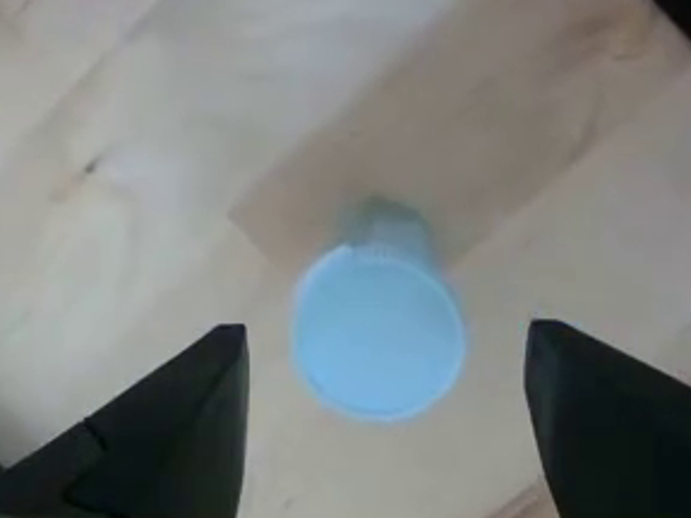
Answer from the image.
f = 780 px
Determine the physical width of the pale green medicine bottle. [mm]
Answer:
26
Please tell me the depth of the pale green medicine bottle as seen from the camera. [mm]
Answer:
119
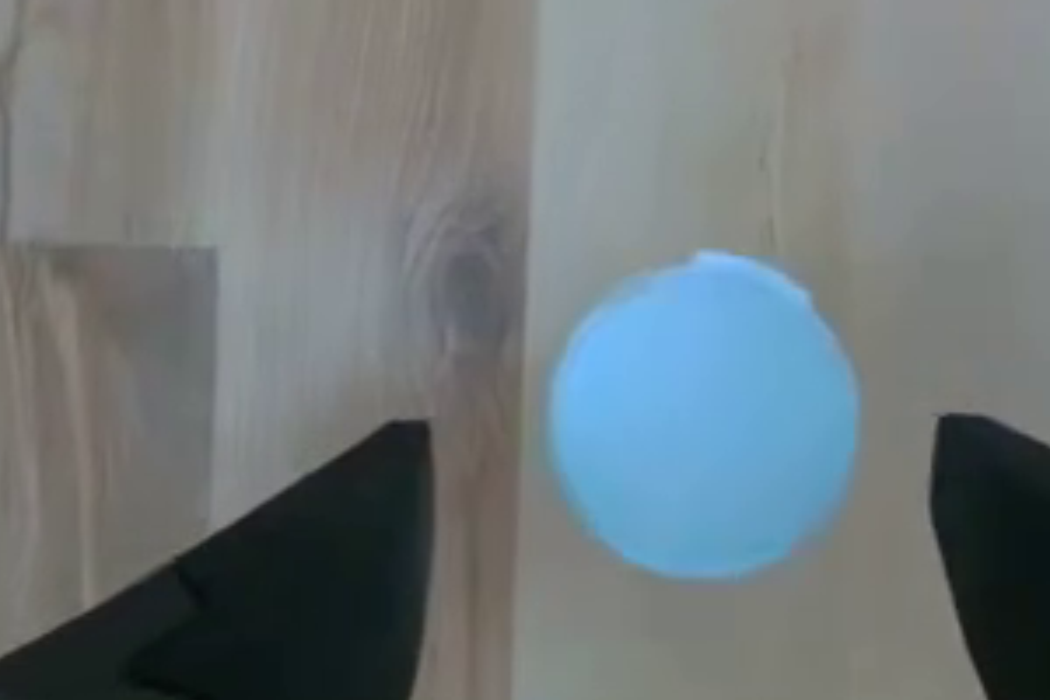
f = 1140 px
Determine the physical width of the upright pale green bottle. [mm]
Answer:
26
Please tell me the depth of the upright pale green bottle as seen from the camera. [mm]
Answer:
95
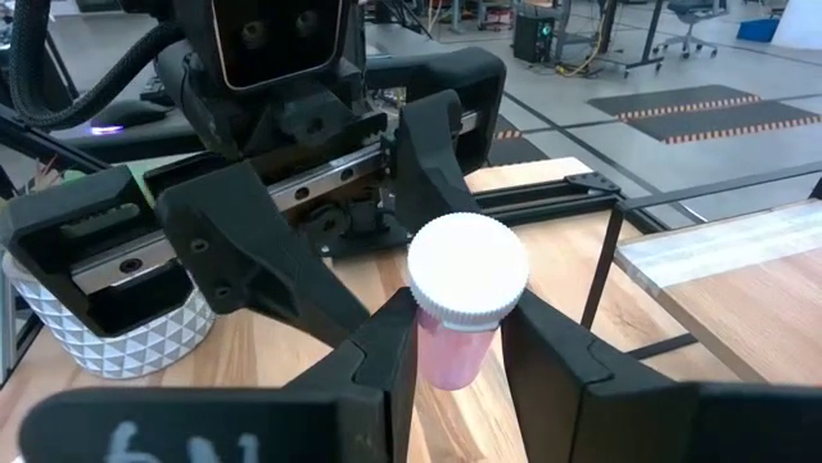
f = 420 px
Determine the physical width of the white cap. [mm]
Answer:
26
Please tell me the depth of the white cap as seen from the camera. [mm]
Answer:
87
